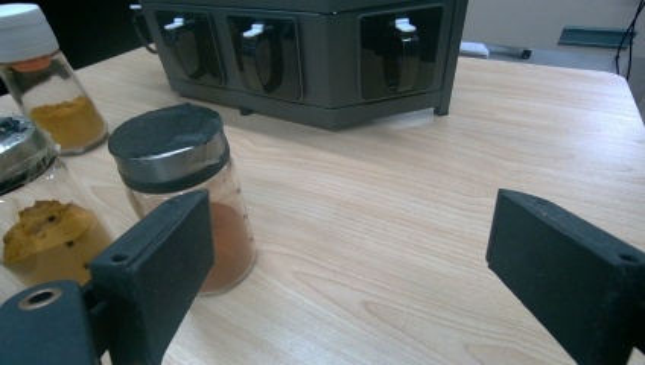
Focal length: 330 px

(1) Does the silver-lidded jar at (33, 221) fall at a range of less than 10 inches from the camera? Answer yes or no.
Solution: yes
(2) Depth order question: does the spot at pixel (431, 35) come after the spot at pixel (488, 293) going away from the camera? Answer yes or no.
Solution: yes
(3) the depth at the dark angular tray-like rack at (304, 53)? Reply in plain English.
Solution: From where the picture was taken, the dark angular tray-like rack at (304, 53) is about 12.5 inches away.
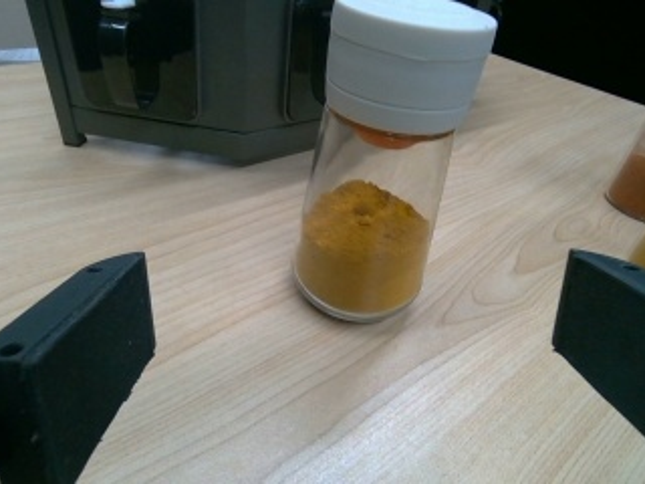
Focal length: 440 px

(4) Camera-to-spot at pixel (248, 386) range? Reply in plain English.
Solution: Along the camera's viewing axis, the spot at pixel (248, 386) is 7.1 inches out.
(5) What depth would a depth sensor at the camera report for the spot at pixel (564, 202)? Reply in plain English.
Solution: In camera coordinates, the spot at pixel (564, 202) has a depth of 13.5 inches.
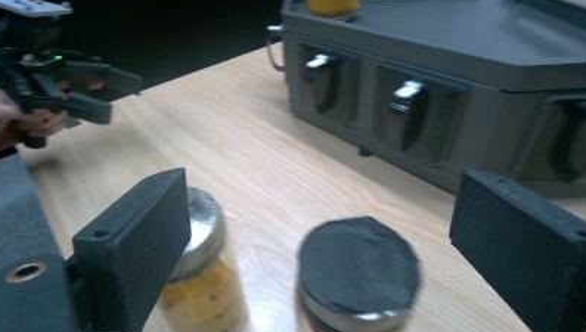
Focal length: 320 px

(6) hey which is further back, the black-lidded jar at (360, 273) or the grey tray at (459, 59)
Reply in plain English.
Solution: Of the black-lidded jar at (360, 273) and the grey tray at (459, 59), the one sitting further away is the grey tray.
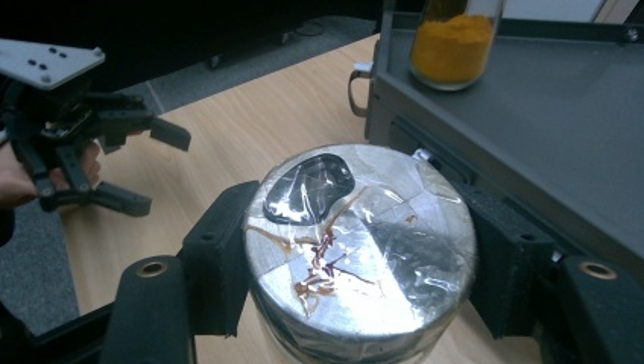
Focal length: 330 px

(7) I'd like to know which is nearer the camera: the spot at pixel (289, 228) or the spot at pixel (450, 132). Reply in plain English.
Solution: In this photo, of the spot at pixel (289, 228) and the spot at pixel (450, 132), the one closer to the camera is the spot at pixel (289, 228).
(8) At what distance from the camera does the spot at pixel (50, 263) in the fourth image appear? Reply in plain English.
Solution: As far as I can tell, the spot at pixel (50, 263) in the fourth image is 37.1 inches from the camera.
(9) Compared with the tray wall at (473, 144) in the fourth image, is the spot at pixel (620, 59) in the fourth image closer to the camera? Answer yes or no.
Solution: no
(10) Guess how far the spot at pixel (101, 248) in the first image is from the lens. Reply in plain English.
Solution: The camera sees the spot at pixel (101, 248) in the first image at a depth of 8.1 inches.
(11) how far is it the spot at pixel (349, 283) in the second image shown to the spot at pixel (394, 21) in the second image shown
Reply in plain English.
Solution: Between the spot at pixel (349, 283) in the second image shown and the spot at pixel (394, 21) in the second image shown, the distance is 4.2 inches.
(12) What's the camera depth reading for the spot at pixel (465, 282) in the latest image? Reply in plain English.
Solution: As far as I can tell, the spot at pixel (465, 282) in the latest image is 2.7 inches from the camera.
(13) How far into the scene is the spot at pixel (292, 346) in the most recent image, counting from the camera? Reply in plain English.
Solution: The spot at pixel (292, 346) in the most recent image has a depth from the camera of 2.7 inches.
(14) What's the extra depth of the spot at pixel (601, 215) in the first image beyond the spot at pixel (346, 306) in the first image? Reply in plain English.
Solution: The spot at pixel (601, 215) in the first image is more remote from the camera than the spot at pixel (346, 306) in the first image by 1.8 inches.
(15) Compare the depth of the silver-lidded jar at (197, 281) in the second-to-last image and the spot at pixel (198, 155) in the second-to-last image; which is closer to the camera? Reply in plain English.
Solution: For the silver-lidded jar at (197, 281) in the second-to-last image versus the spot at pixel (198, 155) in the second-to-last image, closer to the camera is the silver-lidded jar at (197, 281) in the second-to-last image.
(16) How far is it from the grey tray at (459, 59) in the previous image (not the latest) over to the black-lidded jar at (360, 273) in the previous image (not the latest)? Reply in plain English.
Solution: From the grey tray at (459, 59) in the previous image (not the latest) to the black-lidded jar at (360, 273) in the previous image (not the latest) it is 7.6 inches.
